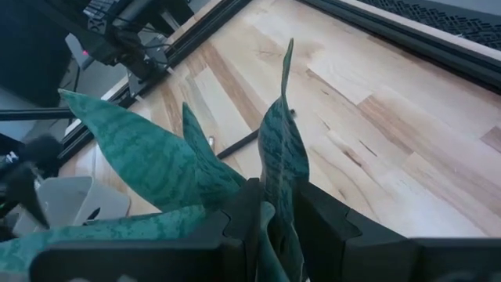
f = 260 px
the leaf at (150, 157) side relative to gripper (left/right) - Left.
fingertip plane to the leaf at (150, 157) - 4.4 cm.
